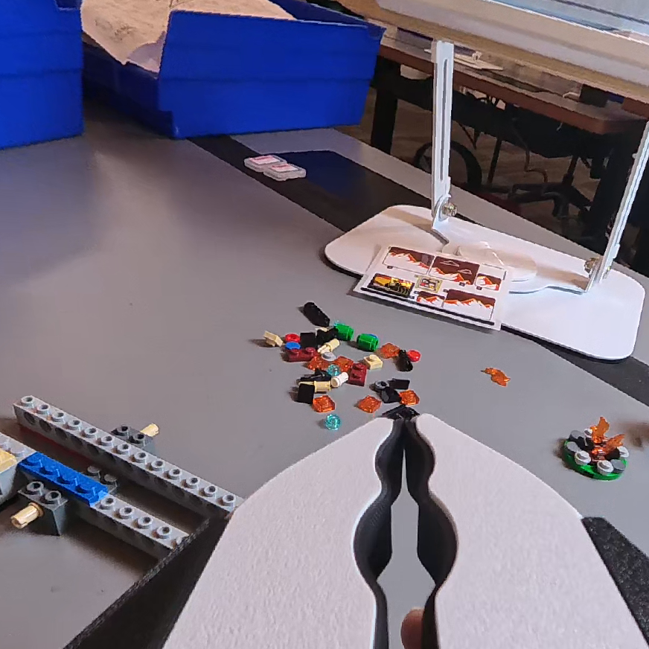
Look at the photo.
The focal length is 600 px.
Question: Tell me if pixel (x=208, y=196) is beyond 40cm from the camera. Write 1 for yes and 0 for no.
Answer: 1

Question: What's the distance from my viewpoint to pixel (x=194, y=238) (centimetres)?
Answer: Pixel (x=194, y=238) sits about 45.4cm away.

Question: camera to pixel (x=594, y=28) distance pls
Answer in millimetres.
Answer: Depth: 327mm.

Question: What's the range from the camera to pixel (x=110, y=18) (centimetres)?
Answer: That's 65.7cm.

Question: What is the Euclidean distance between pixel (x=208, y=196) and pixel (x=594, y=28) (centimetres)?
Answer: Roughly 30.4cm.

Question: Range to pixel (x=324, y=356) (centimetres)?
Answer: Estimated at 33.1cm.

